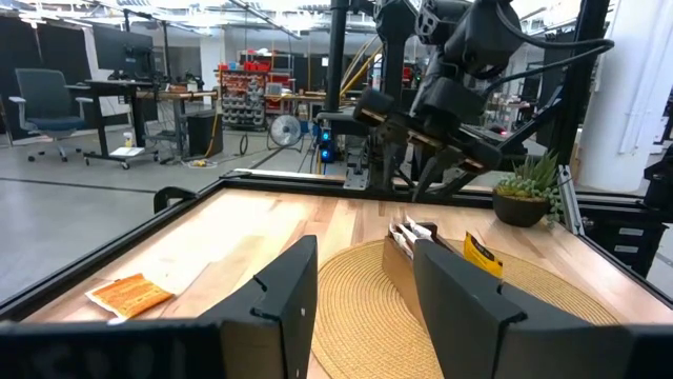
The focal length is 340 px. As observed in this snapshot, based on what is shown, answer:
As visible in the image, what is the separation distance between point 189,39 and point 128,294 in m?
5.161

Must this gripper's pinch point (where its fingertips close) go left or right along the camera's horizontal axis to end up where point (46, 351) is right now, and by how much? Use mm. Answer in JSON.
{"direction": "left", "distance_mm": 41}

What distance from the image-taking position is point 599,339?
41mm

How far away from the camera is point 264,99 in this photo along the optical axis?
468.0 cm

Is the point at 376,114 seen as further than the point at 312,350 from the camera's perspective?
Yes

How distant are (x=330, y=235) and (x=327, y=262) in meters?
0.089

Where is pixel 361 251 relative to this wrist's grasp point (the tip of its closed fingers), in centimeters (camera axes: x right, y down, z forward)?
(2.4, 7.2, 42.4)

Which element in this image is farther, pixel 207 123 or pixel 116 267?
pixel 207 123

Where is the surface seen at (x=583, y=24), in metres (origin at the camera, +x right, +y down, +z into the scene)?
(0.441, -0.304, 0.609)

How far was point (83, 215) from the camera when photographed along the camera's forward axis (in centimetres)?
242.4

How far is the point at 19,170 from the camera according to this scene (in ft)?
10.697

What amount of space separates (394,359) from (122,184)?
3.323 meters

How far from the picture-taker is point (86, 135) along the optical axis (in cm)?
421.2

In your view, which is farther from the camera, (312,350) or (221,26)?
(221,26)

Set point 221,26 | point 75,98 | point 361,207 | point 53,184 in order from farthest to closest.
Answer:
1. point 221,26
2. point 75,98
3. point 53,184
4. point 361,207

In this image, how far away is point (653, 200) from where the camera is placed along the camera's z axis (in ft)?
2.390

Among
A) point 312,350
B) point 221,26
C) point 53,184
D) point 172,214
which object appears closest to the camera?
point 312,350

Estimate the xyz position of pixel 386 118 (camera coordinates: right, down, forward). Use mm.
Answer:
(58, -91, 416)

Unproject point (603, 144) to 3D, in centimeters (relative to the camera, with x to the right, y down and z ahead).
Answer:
(261.5, -47.8, 333.9)

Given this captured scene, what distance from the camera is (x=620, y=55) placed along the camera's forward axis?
316.7 centimetres

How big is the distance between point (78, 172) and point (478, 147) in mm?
3963

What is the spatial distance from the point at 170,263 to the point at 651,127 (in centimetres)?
406.4

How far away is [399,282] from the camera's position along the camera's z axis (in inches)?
17.41

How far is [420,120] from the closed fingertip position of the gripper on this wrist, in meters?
0.328

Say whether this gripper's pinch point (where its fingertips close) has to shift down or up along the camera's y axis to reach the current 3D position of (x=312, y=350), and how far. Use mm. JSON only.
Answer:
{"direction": "down", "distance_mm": 140}

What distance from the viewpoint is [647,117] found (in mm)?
3062

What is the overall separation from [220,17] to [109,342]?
5.397 meters
